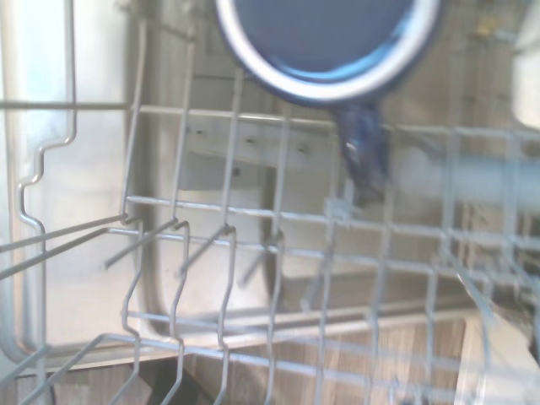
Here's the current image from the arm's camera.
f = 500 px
Compare pixel (143, 337) with pixel (490, 170): which one is closer to the camera?
Answer:
Pixel (490, 170)
closer one? pixel (75, 153) / pixel (235, 26)
Answer:
Pixel (235, 26)
Is pixel (81, 59) further away from the camera than pixel (418, 319)?
Answer:
No
From where this photo was taken, how far away is pixel (214, 203), in cm?
Answer:
47.4 centimetres
I need the actual distance from pixel (418, 319) to pixel (143, 337), not the on-screen one. I need it in cm.
Answer:
29.1 centimetres
